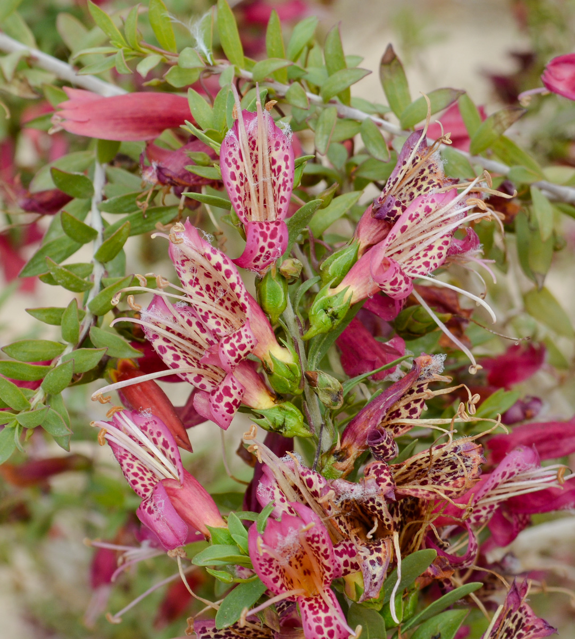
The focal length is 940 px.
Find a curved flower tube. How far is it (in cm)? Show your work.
Position in the image: (259, 182)
Opposite edges: (256, 89), (264, 271)
Apparent size = sqrt((264 - 256)**2 + (271 - 89)**2) = 182 px
Actual size ~ 2.2 cm
Distance from the camera = focal length * actual size / apparent size = 940 * 2.2 / 182 = 11.4 cm
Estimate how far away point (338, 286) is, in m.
0.12
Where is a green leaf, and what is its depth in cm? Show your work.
Position in the image: (442, 604)
Opposite edges: (401, 628), (481, 581)
Apparent size = sqrt((481 - 401)**2 + (628 - 581)**2) = 93 px
Actual size ~ 1.1 cm
Distance from the camera = focal length * actual size / apparent size = 940 * 1.1 / 93 = 11.1 cm
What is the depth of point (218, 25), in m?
0.14
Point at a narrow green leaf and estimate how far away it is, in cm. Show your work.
Position in the image: (394, 82)
Opposite edges: (387, 44), (400, 115)
Apparent size = sqrt((400 - 387)**2 + (115 - 44)**2) = 72 px
Actual size ~ 1.1 cm
Distance from the camera = focal length * actual size / apparent size = 940 * 1.1 / 72 = 14.4 cm
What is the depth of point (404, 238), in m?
0.12
